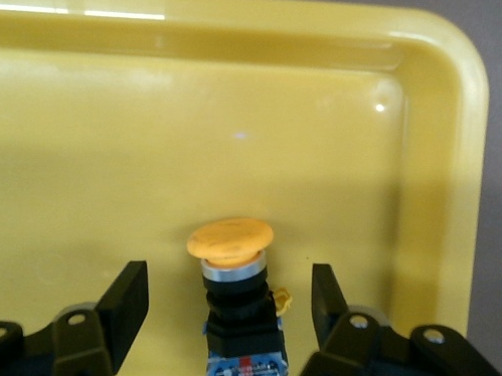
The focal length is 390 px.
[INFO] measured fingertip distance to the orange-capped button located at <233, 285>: 0.3 cm
